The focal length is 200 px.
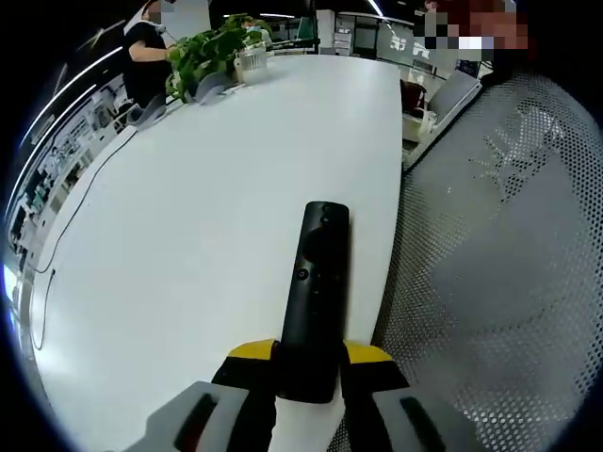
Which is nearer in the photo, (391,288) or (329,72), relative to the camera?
(391,288)

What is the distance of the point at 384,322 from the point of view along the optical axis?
0.135 metres

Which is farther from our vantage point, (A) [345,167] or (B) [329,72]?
(B) [329,72]

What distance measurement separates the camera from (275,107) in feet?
1.037

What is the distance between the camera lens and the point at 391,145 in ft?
0.791

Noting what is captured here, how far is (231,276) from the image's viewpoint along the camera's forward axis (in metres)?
0.152

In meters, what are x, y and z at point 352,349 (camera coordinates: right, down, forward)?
(0.022, 0.058, 0.094)

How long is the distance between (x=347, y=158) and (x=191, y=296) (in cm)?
22.0

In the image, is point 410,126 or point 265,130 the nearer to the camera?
point 265,130

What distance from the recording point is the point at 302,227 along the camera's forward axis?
0.139 meters

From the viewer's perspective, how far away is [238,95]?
1.281ft

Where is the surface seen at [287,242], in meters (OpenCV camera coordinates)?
(-0.019, 0.001, 0.167)

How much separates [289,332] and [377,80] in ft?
2.336

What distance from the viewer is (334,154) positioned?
22.7cm

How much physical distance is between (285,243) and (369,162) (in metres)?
0.144

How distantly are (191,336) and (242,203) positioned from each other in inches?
5.28

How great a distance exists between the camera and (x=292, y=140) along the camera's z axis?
246mm
